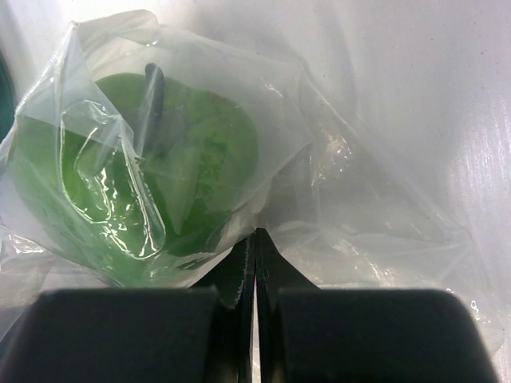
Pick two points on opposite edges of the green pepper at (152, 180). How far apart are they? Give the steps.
Actual size: about 7.6 cm
Edges: (36, 119), (228, 221)
Size in pixels = sqrt((228 - 36)^2 + (221 - 119)^2) = 217 px
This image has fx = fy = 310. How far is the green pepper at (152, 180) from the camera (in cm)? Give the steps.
Depth = focal length * actual size / size in pixels = 310 * 7.6 / 217 = 10.9 cm
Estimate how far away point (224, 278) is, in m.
0.09
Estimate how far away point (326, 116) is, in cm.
12.2
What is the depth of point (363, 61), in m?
0.11
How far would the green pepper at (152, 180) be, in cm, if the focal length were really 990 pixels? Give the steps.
Depth = focal length * actual size / size in pixels = 990 * 7.6 / 217 = 34.7 cm
